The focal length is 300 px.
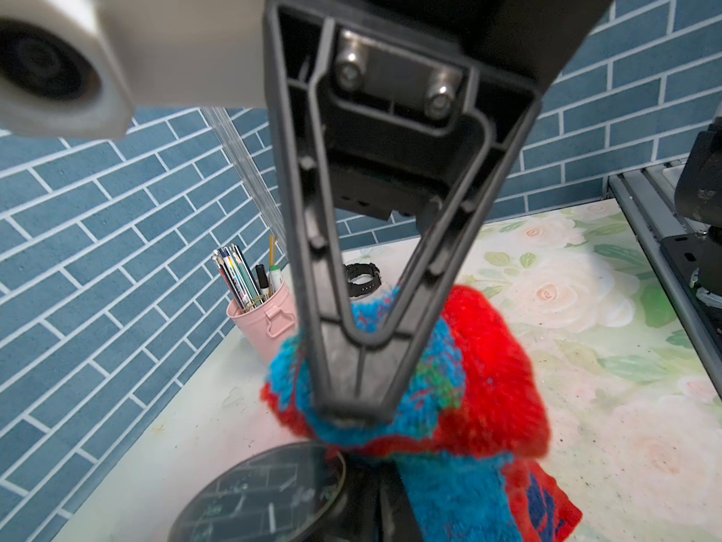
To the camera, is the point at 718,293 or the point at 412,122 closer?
the point at 412,122

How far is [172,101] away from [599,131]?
615 mm

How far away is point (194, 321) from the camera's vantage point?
626 millimetres

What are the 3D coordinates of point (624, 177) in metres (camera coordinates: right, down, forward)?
(0.441, -0.144, 0.501)

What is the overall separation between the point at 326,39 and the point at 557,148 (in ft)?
1.937

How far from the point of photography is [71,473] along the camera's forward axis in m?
0.440

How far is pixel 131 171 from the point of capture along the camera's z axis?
22.38 inches

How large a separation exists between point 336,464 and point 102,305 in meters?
0.571

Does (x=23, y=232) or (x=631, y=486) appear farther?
(x=23, y=232)

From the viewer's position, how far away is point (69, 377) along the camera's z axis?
45.5 centimetres

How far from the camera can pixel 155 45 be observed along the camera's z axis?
8.1cm

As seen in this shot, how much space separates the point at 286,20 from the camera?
0.223 ft

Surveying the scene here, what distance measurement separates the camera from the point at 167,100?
92 millimetres

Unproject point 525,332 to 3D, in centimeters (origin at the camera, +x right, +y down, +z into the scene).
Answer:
(19.4, 6.9, 34.6)

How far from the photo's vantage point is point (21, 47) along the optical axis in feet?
0.227

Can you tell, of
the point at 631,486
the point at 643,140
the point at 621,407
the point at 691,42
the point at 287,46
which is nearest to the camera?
the point at 287,46

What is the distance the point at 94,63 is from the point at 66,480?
610 millimetres
